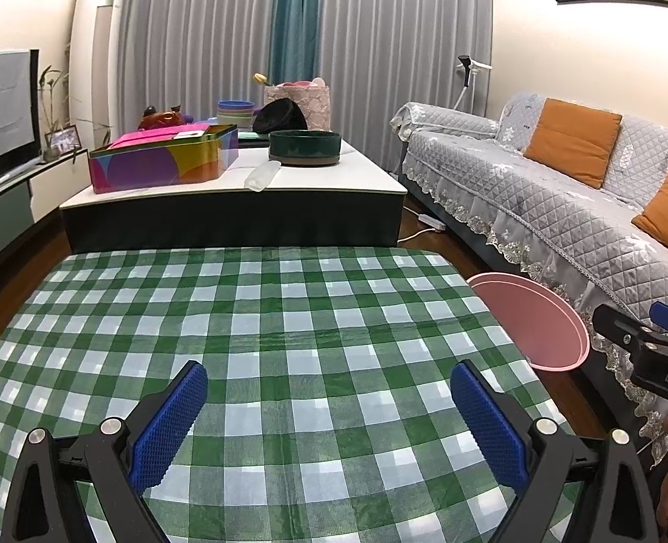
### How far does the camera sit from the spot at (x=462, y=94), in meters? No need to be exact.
Around 1.88 m.

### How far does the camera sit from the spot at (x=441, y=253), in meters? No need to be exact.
Around 1.19 m.

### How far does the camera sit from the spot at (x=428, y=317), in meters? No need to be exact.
Around 0.35 m.

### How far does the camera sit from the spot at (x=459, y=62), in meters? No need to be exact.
Around 1.85 m.

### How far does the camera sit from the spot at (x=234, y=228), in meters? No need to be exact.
Around 0.44 m.

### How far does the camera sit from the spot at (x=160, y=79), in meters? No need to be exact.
Around 1.64 m.

